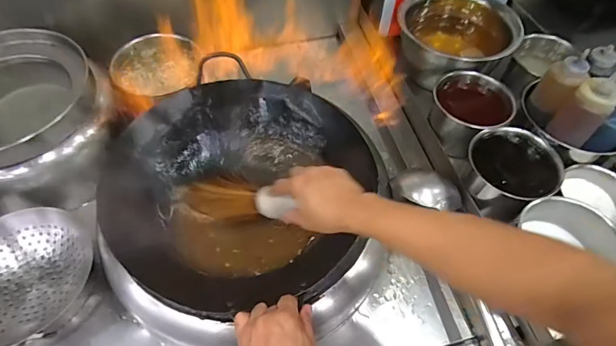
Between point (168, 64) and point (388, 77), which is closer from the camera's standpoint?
point (388, 77)

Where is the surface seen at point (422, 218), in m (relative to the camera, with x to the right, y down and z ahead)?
(0.125, 0.050, 0.417)

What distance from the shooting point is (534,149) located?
0.706m

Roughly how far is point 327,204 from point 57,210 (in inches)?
19.17

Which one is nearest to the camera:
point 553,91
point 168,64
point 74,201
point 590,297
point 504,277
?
point 590,297

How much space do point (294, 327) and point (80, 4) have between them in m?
1.068

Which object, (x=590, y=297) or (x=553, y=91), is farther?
(x=553, y=91)

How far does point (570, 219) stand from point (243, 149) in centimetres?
60.2

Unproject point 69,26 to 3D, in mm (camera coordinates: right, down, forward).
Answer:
(-644, -397, 1032)

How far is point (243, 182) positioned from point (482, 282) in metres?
0.472

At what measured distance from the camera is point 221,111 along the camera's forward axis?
0.758 metres

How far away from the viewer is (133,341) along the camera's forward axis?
2.171 ft

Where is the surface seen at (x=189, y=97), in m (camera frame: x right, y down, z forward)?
(-0.230, -0.146, 0.737)

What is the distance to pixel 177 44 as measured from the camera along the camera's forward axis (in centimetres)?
88.4

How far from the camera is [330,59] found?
73.6 cm

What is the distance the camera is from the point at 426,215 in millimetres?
418

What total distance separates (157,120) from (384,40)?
448mm

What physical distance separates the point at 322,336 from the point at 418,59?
0.628 meters

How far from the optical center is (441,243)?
39.4cm

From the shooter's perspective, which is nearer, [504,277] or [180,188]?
[504,277]

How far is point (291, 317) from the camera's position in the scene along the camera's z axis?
1.456 feet

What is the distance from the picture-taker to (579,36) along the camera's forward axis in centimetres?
107.6

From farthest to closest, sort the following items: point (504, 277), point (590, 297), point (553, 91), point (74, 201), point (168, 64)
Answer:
point (168, 64)
point (74, 201)
point (553, 91)
point (504, 277)
point (590, 297)
